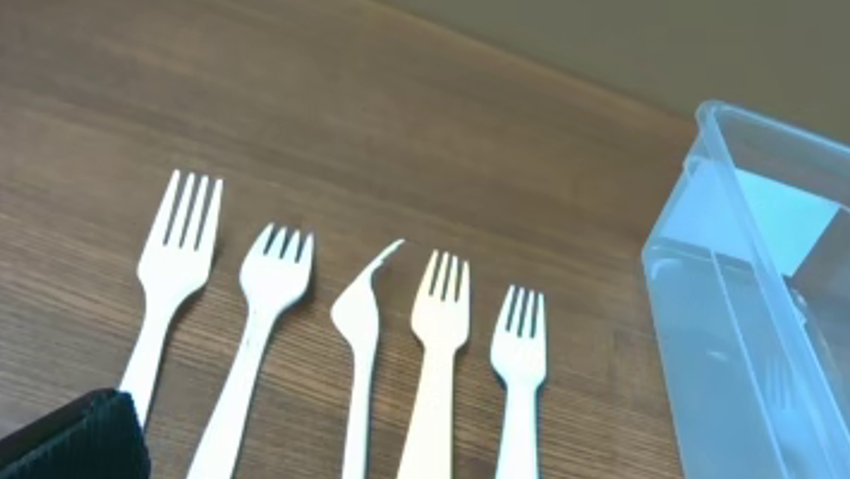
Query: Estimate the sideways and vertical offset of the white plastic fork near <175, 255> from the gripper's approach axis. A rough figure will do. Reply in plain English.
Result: In the gripper's frame, pointing the fingers straight at the white plastic fork near <175, 255> calls for a shift of 14 centimeters left and 11 centimeters down.
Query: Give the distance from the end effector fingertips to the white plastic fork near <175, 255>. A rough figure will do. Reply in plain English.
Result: The distance from the fingertips to the white plastic fork near <175, 255> is 27 centimeters.
